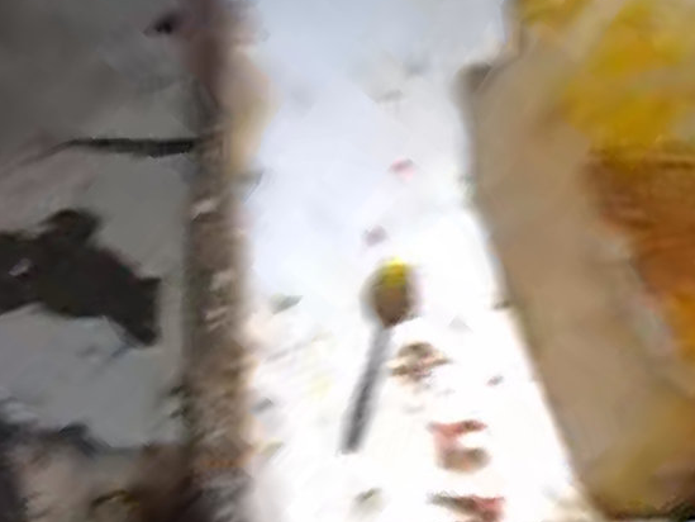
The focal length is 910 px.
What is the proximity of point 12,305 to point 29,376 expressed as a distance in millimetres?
153

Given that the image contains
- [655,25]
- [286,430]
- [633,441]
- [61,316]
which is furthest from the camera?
[61,316]

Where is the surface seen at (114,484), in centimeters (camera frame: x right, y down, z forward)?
(-43.1, 41.4, 163.5)

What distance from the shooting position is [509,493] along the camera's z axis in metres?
0.631

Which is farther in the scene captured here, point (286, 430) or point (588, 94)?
point (588, 94)

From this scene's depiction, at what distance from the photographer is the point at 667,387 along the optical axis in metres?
0.532

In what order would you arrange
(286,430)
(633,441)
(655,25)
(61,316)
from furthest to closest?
(61,316)
(655,25)
(286,430)
(633,441)

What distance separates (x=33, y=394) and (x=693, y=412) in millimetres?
1589

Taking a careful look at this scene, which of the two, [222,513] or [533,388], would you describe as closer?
[222,513]

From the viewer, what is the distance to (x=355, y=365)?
69.3cm

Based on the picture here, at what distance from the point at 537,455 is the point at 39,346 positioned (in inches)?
57.21

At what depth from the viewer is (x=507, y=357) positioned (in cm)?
71.1

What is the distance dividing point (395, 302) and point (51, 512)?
1.074 meters

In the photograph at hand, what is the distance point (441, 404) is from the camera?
0.677m

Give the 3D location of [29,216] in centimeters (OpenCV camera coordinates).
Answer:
(-76.5, -10.5, 216.8)

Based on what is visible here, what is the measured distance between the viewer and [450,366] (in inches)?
27.57

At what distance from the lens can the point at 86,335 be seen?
1.875 meters

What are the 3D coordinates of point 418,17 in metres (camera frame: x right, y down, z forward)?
(0.117, -0.407, 1.594)

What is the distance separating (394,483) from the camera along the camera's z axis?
625mm

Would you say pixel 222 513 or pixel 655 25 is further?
pixel 655 25

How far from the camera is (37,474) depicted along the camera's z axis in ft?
5.174

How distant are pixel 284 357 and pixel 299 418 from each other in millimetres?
58

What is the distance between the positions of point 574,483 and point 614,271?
0.168 m
